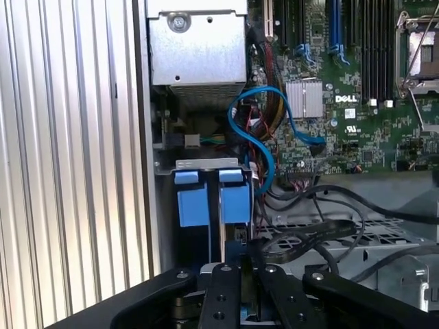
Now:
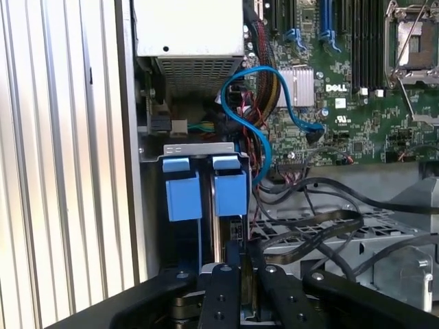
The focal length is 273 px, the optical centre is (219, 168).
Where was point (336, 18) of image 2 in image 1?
[346, 31]
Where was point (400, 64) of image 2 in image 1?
[412, 74]
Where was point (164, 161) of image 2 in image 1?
[176, 174]
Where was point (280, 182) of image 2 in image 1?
[290, 189]
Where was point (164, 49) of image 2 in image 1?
[176, 78]
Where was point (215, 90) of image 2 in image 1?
[227, 105]
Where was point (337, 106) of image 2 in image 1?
[346, 116]
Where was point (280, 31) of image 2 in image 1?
[291, 46]
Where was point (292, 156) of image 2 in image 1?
[302, 165]
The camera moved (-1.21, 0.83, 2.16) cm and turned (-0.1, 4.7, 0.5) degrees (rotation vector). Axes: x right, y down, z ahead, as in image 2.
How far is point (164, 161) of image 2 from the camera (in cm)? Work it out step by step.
Same point in image 1: (176, 174)
Lens distortion: small
With the camera's turn undone = (176, 174) rotated by (0.1, -4.7, -0.5) degrees = (153, 174)
Shift in y = 174 - 161 = 13 px
Pixels from centre = 174 - 168 = 6 px
Depth = (focal length * move down - pixels from centre * move ahead) / shift = (273 * 0.83 - 6 * 2.16) / 13 = (226.59 - 12.96) / 13 = 213.63 / 13 = 16.4 cm
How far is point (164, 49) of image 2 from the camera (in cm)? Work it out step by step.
Same point in image 1: (176, 78)
Lens distortion: small
With the camera's turn undone = (176, 78) rotated by (0.1, -4.7, -0.5) degrees = (152, 76)
Shift in y = 76 - 49 = 27 px
Pixels from centre = 76 - 168 = -92 px
Depth = (focal length * move down - pixels from centre * move ahead) / shift = (273 * 0.83 - (-92) * 2.16) / 27 = (226.59 - (-198.72)) / 27 = 425.31 / 27 = 15.8 cm
